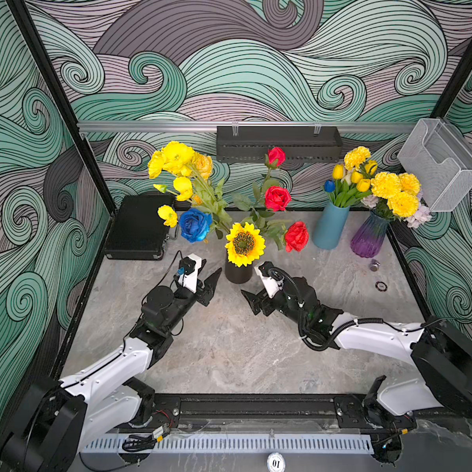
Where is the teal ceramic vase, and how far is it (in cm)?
(328, 231), 102.4 cm
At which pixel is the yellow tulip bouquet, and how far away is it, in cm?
(343, 189), 89.3 cm
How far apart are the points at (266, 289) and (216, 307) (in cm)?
27.9
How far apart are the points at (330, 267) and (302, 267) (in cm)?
10.2
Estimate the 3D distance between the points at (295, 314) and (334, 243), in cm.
49.5
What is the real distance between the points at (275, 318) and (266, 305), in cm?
20.3
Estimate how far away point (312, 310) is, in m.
0.65
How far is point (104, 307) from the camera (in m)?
0.95
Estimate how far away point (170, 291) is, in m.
0.62
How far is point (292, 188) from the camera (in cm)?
121.4
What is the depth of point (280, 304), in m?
0.72
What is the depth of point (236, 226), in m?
0.62
